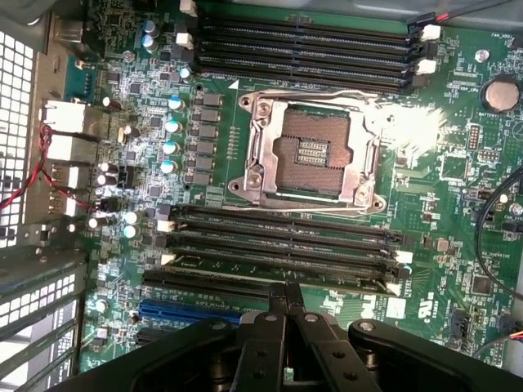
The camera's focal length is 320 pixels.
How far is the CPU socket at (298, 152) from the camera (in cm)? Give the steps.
True size ≈ 8.2 cm
Endpoints: (248, 152), (378, 153)
Size in pixels = √((378 - 248)² + (153 - 152)²) = 130 px
Depth = focal length · true size / size in pixels = 320 · 8.2 / 130 = 20.2 cm
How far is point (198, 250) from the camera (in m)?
0.210
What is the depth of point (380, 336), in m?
0.095
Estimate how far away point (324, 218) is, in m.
0.208
